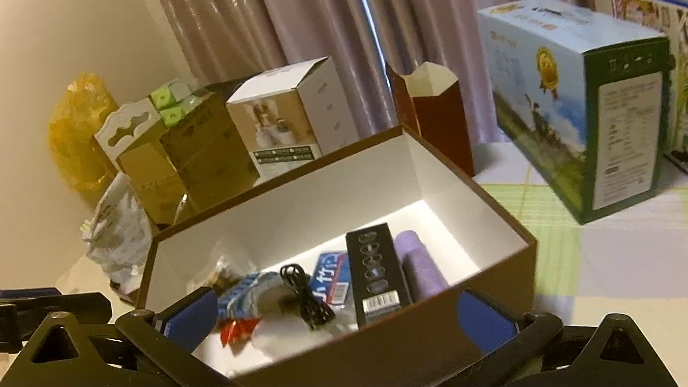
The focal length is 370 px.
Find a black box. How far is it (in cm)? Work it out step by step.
Position in the image: (381, 291)
Endpoints: (351, 280), (400, 266)
Apparent size = √((400 − 351)² + (280 − 266)²) = 51 px
Physical size ≈ 4.3 cm
Depth = focal length × physical size / apparent size = 370 × 4.3 / 51 = 31.2 cm
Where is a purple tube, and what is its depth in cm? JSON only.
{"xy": [425, 278], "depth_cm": 35.5}
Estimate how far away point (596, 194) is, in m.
0.325
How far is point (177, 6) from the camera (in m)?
1.526
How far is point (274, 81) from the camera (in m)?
0.511
